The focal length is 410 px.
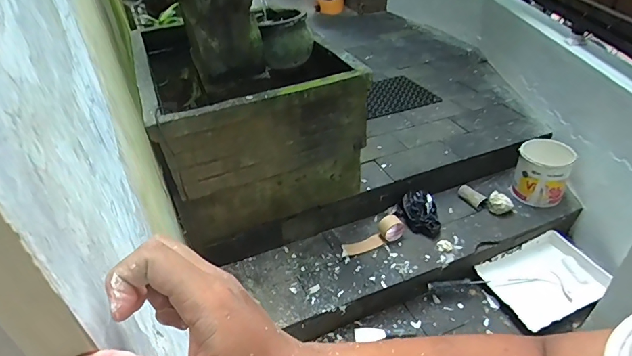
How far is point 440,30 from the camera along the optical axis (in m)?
2.424

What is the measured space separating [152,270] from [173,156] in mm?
837

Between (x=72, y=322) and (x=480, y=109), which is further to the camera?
(x=480, y=109)

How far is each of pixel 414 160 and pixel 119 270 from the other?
1.434m

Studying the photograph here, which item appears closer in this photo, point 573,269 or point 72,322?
point 72,322

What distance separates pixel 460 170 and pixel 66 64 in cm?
147.3

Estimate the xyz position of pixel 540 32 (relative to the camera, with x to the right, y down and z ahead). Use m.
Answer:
(0.949, -0.617, 1.714)

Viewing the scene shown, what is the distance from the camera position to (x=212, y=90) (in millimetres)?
1179

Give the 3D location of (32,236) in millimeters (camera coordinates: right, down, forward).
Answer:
(-120, 25, 172)

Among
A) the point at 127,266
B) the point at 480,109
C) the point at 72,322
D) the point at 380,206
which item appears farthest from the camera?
the point at 480,109

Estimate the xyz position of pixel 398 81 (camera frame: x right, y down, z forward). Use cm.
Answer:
(41.9, -49.1, 206.3)

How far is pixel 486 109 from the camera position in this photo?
1785 mm

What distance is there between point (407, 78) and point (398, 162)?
2.348 feet

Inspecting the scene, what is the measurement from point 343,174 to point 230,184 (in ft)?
1.234

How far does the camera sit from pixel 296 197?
1.314m

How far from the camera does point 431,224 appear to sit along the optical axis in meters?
1.443

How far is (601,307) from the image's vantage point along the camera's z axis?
1.253m

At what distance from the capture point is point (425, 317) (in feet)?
4.383

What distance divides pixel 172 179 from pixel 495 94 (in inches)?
60.11

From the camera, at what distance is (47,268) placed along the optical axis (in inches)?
6.96

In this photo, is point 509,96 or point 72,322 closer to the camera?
point 72,322

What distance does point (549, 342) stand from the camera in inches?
13.85

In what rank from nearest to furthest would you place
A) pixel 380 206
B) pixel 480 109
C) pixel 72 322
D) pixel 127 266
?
pixel 72 322 → pixel 127 266 → pixel 380 206 → pixel 480 109
